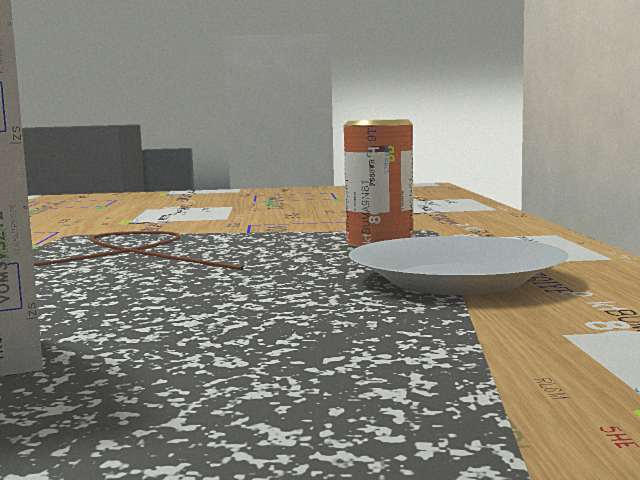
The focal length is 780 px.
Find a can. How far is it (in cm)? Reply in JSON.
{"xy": [378, 180], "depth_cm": 72.1}
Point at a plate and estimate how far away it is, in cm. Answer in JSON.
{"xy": [458, 262], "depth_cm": 64.5}
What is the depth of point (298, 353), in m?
0.428
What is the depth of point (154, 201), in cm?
122.8
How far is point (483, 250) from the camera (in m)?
0.652
